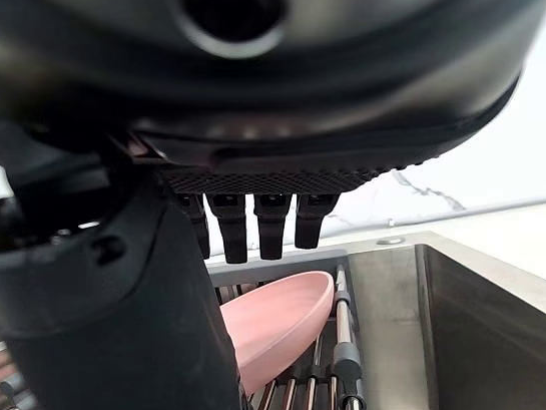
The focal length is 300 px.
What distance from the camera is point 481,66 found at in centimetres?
5.5

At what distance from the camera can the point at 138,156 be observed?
0.202ft

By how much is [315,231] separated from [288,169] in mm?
89

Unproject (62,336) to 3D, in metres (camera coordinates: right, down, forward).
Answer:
(-0.036, 0.023, 0.049)

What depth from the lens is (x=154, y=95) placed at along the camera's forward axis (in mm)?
52

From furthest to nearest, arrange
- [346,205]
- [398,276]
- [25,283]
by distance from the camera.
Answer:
[346,205] > [398,276] > [25,283]

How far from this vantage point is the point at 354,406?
4.74 inches

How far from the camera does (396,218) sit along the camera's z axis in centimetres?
46.0

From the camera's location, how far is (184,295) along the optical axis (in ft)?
0.202

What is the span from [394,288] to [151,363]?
30.6 centimetres

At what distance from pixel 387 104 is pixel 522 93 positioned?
0.466 m

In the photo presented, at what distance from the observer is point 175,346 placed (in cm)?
5.8

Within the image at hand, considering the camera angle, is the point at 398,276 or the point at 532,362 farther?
the point at 398,276

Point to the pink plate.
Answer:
[278,322]

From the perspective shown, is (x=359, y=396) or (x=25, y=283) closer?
(x=25, y=283)

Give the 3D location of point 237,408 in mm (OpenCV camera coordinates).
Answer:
(-9, 54, 77)

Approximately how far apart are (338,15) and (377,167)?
35mm

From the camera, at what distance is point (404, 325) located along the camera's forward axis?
0.315 meters
